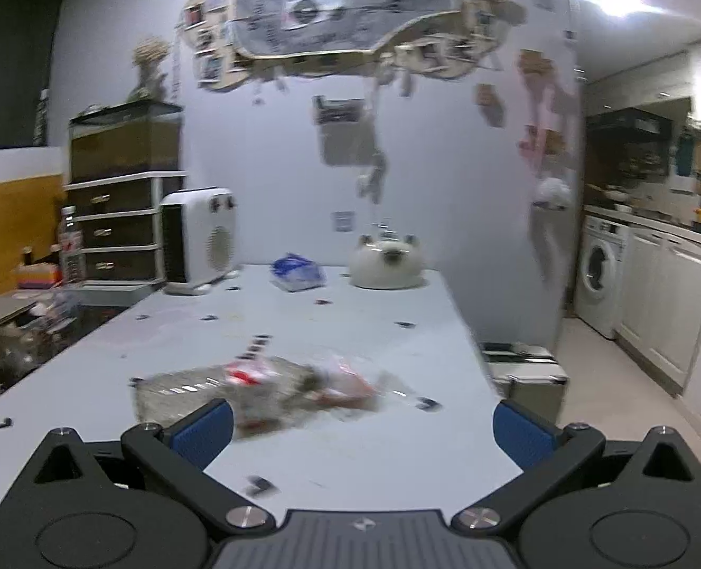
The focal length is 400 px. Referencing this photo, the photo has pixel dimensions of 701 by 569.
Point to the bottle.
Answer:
(206, 393)

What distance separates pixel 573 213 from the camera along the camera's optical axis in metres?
1.003

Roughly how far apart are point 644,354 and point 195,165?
2514 mm

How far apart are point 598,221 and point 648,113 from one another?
3.078 feet

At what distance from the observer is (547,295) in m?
1.073

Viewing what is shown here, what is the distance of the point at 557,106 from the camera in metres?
0.922

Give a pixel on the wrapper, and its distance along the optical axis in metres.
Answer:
(348, 382), 0.440 metres

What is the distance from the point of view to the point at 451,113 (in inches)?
38.34

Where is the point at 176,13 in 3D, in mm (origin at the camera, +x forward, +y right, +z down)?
(941, -550, -864)

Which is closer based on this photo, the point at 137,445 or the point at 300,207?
the point at 137,445

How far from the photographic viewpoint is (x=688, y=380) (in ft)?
4.718

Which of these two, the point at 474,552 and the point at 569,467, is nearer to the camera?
the point at 474,552

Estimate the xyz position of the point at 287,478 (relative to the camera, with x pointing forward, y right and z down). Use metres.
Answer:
(0.329, -0.059, 0.177)

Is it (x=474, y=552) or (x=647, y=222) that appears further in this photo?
(x=647, y=222)

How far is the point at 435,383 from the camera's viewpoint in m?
0.502

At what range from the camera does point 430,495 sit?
30.7 cm

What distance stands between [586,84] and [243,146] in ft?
9.845

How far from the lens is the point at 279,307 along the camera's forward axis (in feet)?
2.587

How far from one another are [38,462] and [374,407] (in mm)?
415
